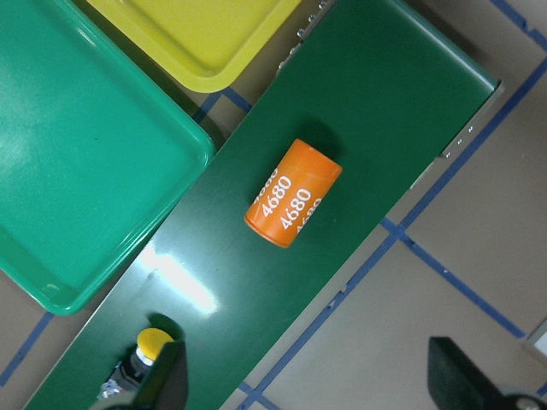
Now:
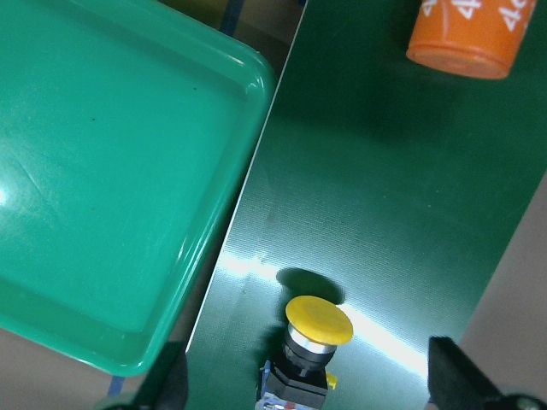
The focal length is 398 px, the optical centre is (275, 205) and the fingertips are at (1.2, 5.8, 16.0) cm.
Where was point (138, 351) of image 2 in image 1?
[69, 299]
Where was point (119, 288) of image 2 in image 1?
[72, 253]
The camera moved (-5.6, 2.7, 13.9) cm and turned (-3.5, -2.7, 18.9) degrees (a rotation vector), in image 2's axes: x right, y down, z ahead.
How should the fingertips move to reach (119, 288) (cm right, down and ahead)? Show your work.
In image 1: (72, 253)
Lens distortion: small
Without the rotation = (72, 253) rotated by (3.5, 2.7, -18.9) degrees = (118, 286)
Disparity in y = 286 - 288 = -2 px, too small to triangulate
Depth by eye: about 30.3 cm
Right of the camera = (x - centre x) * depth / focal length = (119 - 275) * 30.3 / 398 = -11.9 cm
Down from the camera = (y - centre y) * depth / focal length = (288 - 205) * 30.3 / 398 = 6.3 cm
Offset = (right, down, depth) - fingertips = (-11.9, 6.3, 30.3) - (1.2, 5.8, 16.0) = (-13.1, 0.5, 14.3) cm
Between the fingers? no
